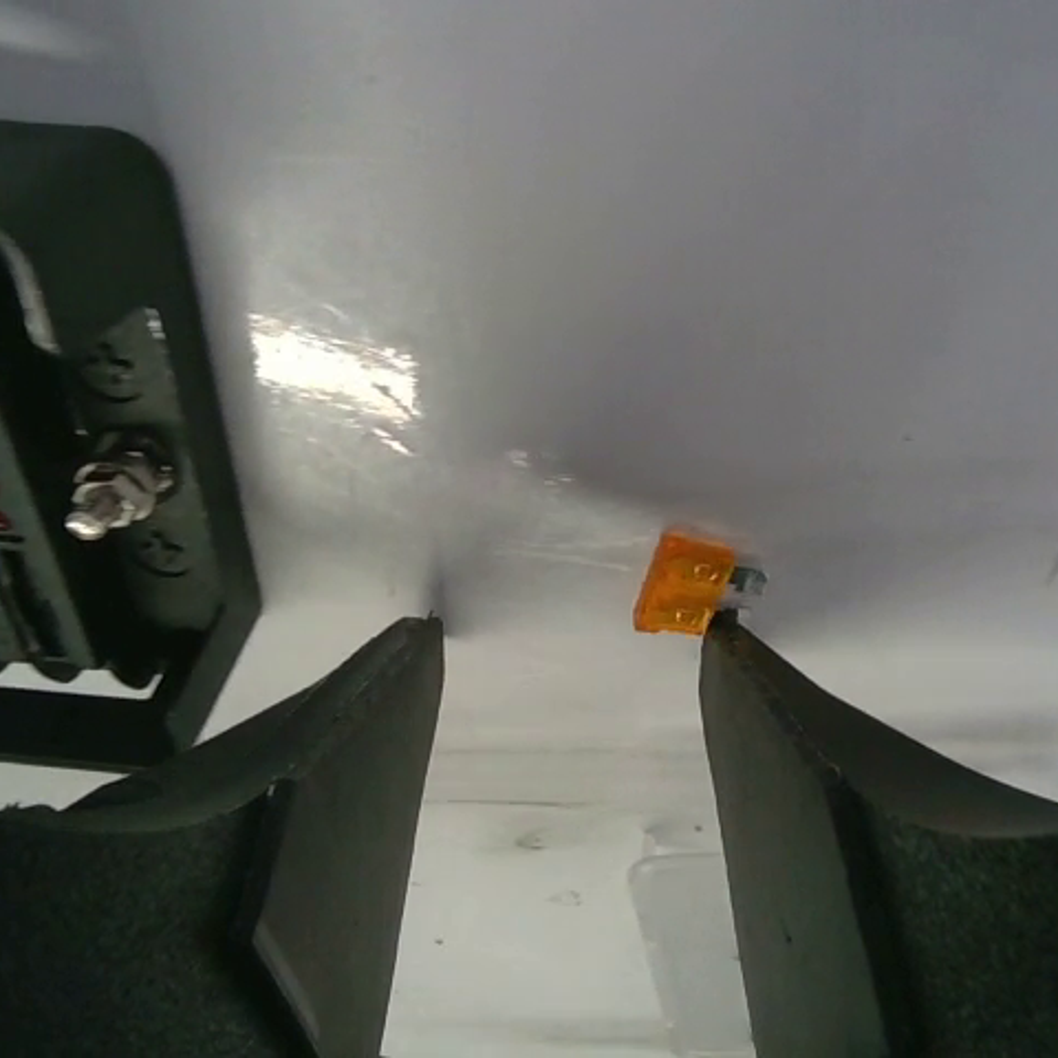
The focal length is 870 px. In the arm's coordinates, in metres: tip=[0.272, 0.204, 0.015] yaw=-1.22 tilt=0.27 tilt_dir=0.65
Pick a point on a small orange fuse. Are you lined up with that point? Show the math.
Small orange fuse: at (695, 578)
Going straight down, the gripper lands at: (556, 622)
Error right in the picture ≈ 0.023 m
Error up in the picture ≈ 0.014 m
Picture right, in the arm's axes = (cos(yaw), sin(yaw)) = (cos(-1.22), sin(-1.22)) = (0.344, -0.939)
Picture up, in the arm's axes = (-sin(yaw), cos(yaw)) = (0.939, 0.344)
Move = error right · picture right + error up · picture up = 0.023 · (0.344, -0.939) + 0.014 · (0.939, 0.344) = (0.021, -0.017) m
Goal = tip + move = (0.272, 0.204) + (0.021, -0.017) = (0.293, 0.187) m
Length of the move = √(0.021² + (-0.017)²) = 0.027 m
Lined up (within 0.02 m)? 0.027 ≥ 0.02, so no
